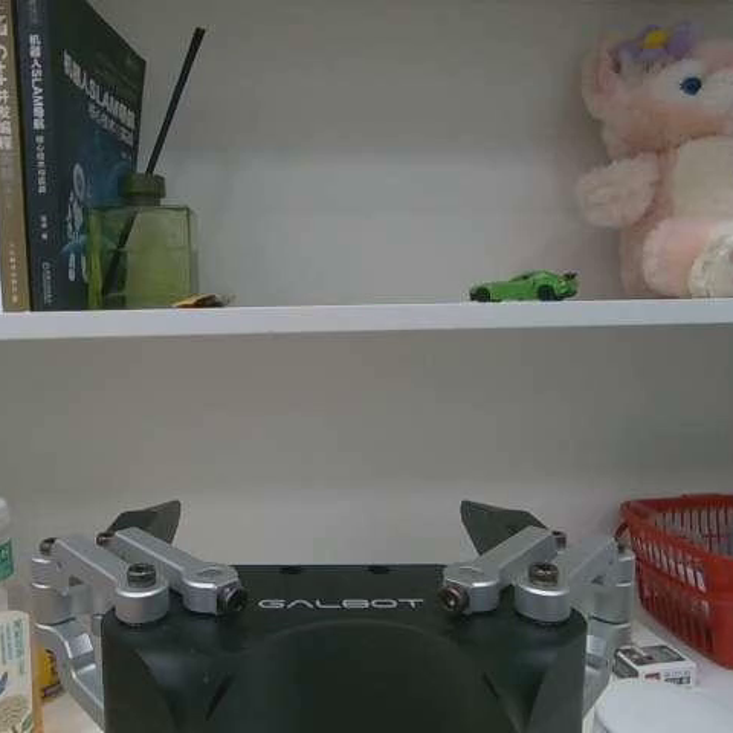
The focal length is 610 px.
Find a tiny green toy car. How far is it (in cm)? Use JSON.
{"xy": [541, 283], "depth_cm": 46.4}
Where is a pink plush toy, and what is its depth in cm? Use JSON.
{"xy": [683, 106], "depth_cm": 55.2}
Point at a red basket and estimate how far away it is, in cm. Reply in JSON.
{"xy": [697, 584], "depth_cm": 56.9}
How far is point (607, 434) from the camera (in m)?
0.698
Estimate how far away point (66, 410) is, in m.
0.653
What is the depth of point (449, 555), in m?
0.699
